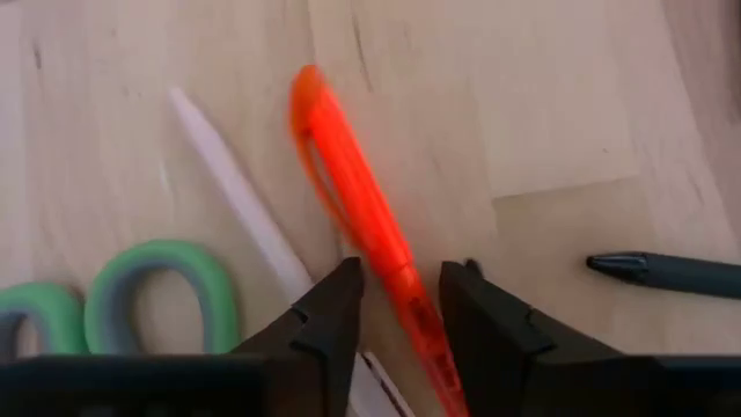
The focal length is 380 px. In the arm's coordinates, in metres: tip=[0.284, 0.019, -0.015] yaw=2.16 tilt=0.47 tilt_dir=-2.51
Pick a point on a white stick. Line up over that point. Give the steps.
White stick: at (233, 187)
Where the gripper would land: (403, 275)
Offset right in the picture ≈ -0.050 m
Offset up in the picture ≈ 0.025 m
Picture right, in the arm's axes = (cos(yaw), sin(yaw)) = (cos(2.16), sin(2.16)) = (-0.556, 0.831)
Picture up, in the arm's axes = (-sin(yaw), cos(yaw)) = (-0.831, -0.556)
Move = offset right × picture right + offset up × picture up = -0.050 × (-0.556, 0.831) + 0.025 × (-0.831, -0.556) = (0.007, -0.055) m
Target = tip + move = (0.284, 0.019) + (0.007, -0.055) = (0.291, -0.036) m
Length of the move = √(0.007² + (-0.055)²) = 0.055 m
Lined up to begin with (within 0.02 m)? 0.055 ≥ 0.02, so no
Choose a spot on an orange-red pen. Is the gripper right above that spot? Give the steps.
Orange-red pen: at (360, 197)
Where the gripper would land: (403, 275)
Offset right in the picture ≈ -0.013 m
Offset up in the picture ≈ 0.021 m
Picture right, in the arm's axes = (cos(yaw), sin(yaw)) = (cos(2.16), sin(2.16)) = (-0.556, 0.831)
Picture up, in the arm's axes = (-sin(yaw), cos(yaw)) = (-0.831, -0.556)
Move = offset right × picture right + offset up × picture up = -0.013 × (-0.556, 0.831) + 0.021 × (-0.831, -0.556) = (-0.010, -0.022) m
Target = tip + move = (0.284, 0.019) + (-0.010, -0.022) = (0.274, -0.003) m
Length of the move = √((-0.010)² + (-0.022)²) = 0.024 m
Lined up (within 0.02 m)? 0.024 ≥ 0.02, so no
